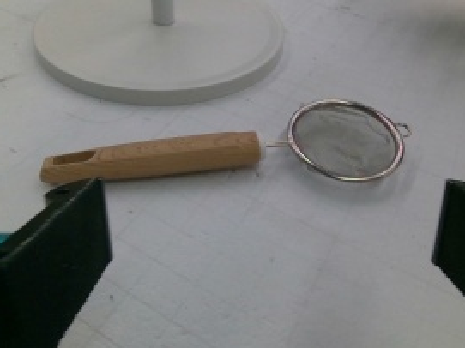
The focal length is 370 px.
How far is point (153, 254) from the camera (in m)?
0.18
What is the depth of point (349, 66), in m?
0.32
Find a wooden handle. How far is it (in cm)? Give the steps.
Position in the image: (225, 150)
Edge pixels: (41, 170), (259, 147)
Apparent size = sqrt((259 - 41)^2 + (170 - 147)^2) = 219 px
True size: about 12.0 cm
Distance = focal length * true size / apparent size = 370 * 12.0 / 219 = 20.3 cm
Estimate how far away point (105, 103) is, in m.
0.26
